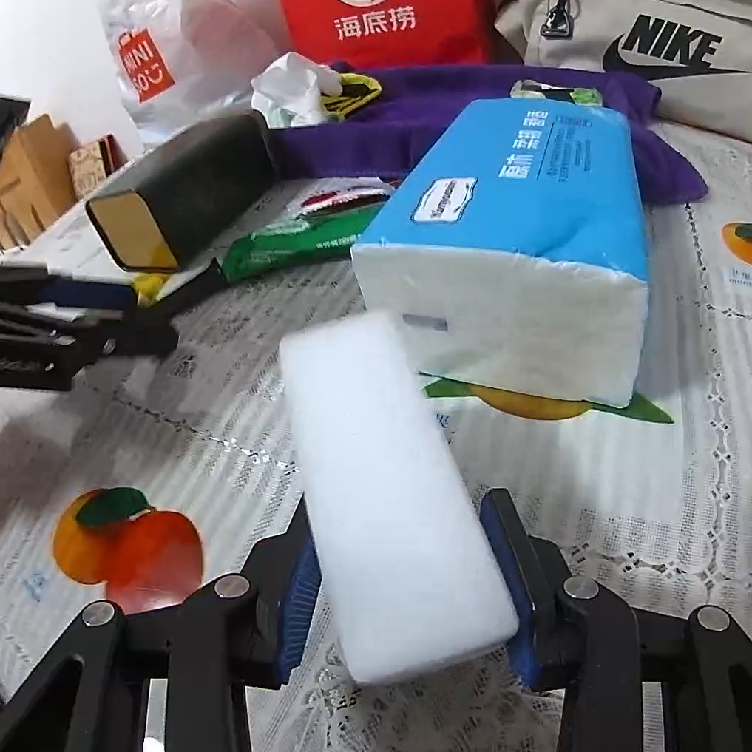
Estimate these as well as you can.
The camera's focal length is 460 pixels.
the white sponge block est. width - 2.9 cm
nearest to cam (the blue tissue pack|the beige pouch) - The blue tissue pack
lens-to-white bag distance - 34.7 cm
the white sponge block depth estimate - 8.1 cm
